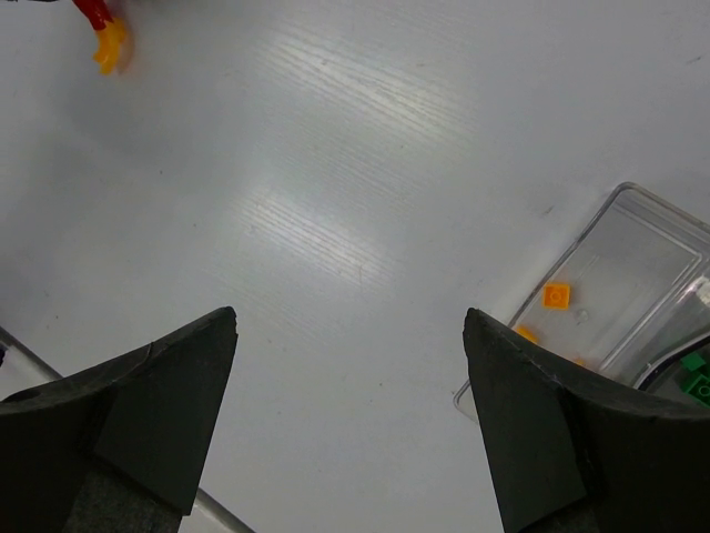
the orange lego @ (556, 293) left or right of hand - Right
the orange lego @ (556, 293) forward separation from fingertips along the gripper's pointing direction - 3.4 in
